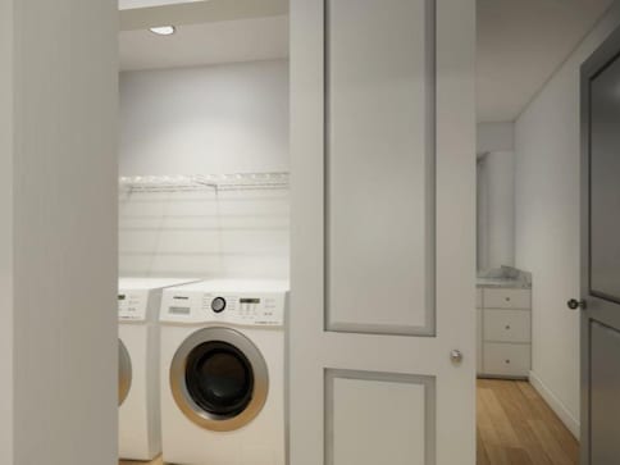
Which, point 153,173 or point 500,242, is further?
point 500,242

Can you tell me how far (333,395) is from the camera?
1608mm

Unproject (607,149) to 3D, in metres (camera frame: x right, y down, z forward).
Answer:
(1.33, -0.37, 1.79)

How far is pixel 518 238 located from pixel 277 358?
3.10m

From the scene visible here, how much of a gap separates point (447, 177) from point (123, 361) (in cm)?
202

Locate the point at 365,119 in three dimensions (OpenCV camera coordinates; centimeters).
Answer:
(21, -43, 157)

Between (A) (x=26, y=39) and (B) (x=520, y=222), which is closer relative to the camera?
(A) (x=26, y=39)

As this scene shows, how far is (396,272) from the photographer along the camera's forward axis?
1.55 meters

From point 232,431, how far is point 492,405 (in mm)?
2044

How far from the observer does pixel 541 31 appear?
8.13 feet

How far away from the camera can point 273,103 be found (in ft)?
9.73

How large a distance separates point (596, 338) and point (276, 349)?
1.56 metres

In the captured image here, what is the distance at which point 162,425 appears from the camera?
244 cm

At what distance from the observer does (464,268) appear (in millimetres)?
1463

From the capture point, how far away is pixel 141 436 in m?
2.45

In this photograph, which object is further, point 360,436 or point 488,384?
point 488,384

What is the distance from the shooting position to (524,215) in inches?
154

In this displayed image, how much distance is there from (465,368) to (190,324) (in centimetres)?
150

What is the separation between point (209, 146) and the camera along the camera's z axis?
310cm

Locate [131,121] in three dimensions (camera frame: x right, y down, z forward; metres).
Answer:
(-1.35, -0.85, 3.28)

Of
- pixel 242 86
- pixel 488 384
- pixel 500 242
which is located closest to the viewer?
pixel 242 86

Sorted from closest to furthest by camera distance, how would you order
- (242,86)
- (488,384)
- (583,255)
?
(583,255) → (242,86) → (488,384)

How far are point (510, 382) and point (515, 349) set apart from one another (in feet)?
0.99
